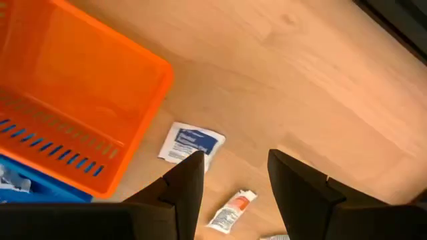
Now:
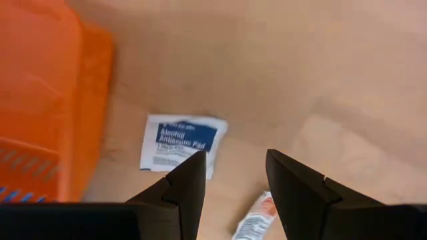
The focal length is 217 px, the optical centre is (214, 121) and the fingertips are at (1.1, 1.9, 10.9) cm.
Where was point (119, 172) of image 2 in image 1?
[143, 157]
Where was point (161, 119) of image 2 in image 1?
[182, 125]
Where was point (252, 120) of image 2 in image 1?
[241, 139]
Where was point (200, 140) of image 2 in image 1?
[204, 145]
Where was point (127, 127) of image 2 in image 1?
[157, 126]
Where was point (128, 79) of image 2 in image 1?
[168, 96]
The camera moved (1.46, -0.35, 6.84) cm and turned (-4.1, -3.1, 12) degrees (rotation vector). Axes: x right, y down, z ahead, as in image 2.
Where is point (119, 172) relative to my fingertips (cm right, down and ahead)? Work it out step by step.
In image 1: (143, 157)
Lens distortion: small
With the camera's turn undone = (143, 157) rotated by (4.1, 3.1, -12) degrees = (164, 153)
Shift in x = 164 − 119 = 45 px
Pixels from centre = 164 − 214 = -50 px
Depth = (focal length × move right − pixels from centre × move ahead) / shift = (217 × 1.46 − (-50) × 6.84) / 45 = (316.82 − (-342)) / 45 = 658.82 / 45 = 14.6 cm
Right of the camera = (x − centre x) × depth / focal length = (119 − 214) × 14.6 / 217 = -6.4 cm
Down from the camera = (y − centre y) × depth / focal length = (172 − 121) × 14.6 / 217 = 3.4 cm
Offset = (right, down, depth) − fingertips = (-6.4, 3.4, 14.6) − (1.1, 1.9, 10.9) = (-7.5, 1.5, 3.7) cm
Would closing now pinch that exact spot? no
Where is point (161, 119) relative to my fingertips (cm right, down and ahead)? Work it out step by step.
In image 1: (182, 125)
Lens distortion: small
With the camera's turn undone = (182, 125) rotated by (4.1, 3.1, -12) degrees = (194, 115)
Shift in x = 194 − 161 = 33 px
Pixels from centre = 194 − 214 = -20 px
Depth = (focal length × move right − pixels from centre × move ahead) / shift = (217 × 1.46 − (-20) × 6.84) / 33 = (316.82 − (-136.8)) / 33 = 453.62 / 33 = 13.7 cm
Right of the camera = (x − centre x) × depth / focal length = (161 − 214) × 13.7 / 217 = -3.3 cm
Down from the camera = (y − centre y) × depth / focal length = (119 − 121) × 13.7 / 217 = -0.1 cm
Offset = (right, down, depth) − fingertips = (-3.3, -0.1, 13.7) − (1.1, 1.9, 10.9) = (-4.4, -2.0, 2.8) cm
Would closing now pinch that exact spot? no
